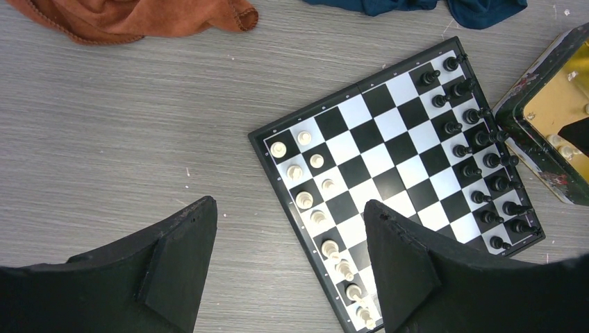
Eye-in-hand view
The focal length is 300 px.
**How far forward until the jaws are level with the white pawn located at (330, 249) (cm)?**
Approx. 6.7 centimetres.

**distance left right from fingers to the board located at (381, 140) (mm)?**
106 millimetres right.

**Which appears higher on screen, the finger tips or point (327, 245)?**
The finger tips.

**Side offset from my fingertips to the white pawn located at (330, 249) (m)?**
0.043 metres right.

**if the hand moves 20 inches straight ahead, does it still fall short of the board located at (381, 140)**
No.

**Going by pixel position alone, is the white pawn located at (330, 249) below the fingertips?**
Yes.

